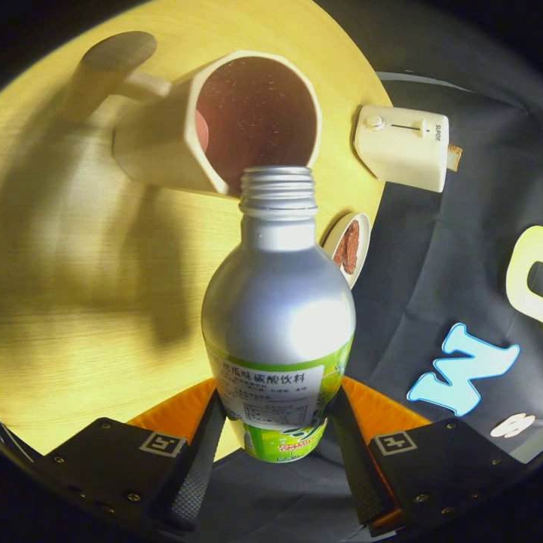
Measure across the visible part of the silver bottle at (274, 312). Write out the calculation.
Physical size ≈ 5.9 cm
Edge pixels: (203, 332), (350, 292)
Apparent size = √((350 - 203)² + (332 - 292)²) = 152 px
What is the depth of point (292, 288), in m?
0.081
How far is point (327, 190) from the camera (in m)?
0.366
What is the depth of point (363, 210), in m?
0.508
